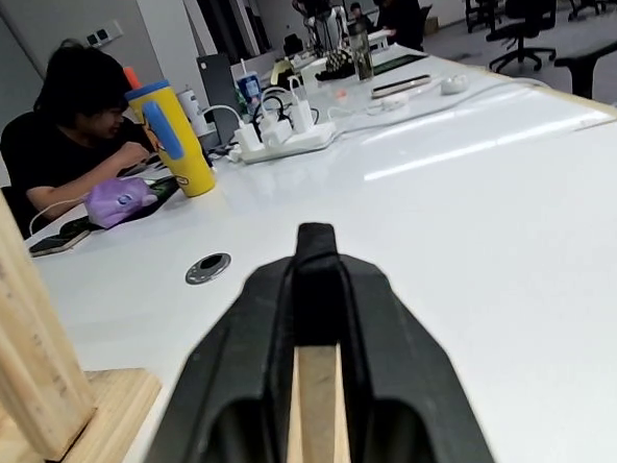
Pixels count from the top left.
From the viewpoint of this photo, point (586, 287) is twenty-one centimetres away.
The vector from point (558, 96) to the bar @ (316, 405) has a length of sixty-one centimetres.
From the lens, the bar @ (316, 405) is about ten centimetres away.
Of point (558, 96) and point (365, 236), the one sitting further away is point (558, 96).
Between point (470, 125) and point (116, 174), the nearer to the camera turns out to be point (470, 125).
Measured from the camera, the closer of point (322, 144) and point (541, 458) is point (541, 458).
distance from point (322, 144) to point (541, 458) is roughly fifty-nine centimetres
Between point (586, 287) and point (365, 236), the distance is eighteen centimetres.
